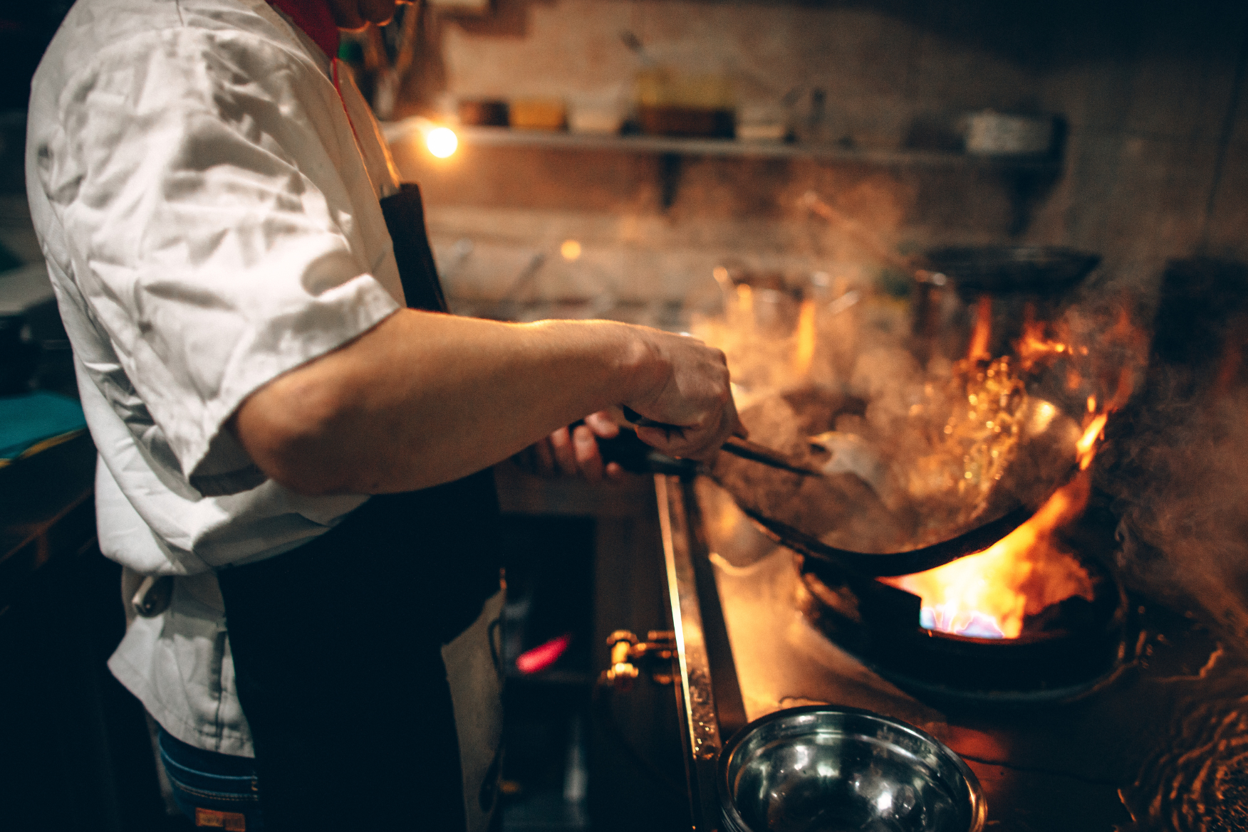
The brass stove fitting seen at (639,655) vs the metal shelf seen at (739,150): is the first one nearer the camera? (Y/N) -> Y
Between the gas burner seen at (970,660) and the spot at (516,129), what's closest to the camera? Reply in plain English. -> Of the gas burner seen at (970,660) and the spot at (516,129), the camera is closer to the gas burner seen at (970,660).
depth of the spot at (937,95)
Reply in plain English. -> Measured from the camera, the spot at (937,95) is 164.5 cm away.
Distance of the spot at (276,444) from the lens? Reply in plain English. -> The camera sees the spot at (276,444) at a depth of 40.6 cm.
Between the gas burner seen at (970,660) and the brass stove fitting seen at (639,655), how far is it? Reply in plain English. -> The brass stove fitting seen at (639,655) and the gas burner seen at (970,660) are 28.0 cm apart.
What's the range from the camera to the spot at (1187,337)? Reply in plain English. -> The z-distance from the camera to the spot at (1187,337) is 86.9 cm.
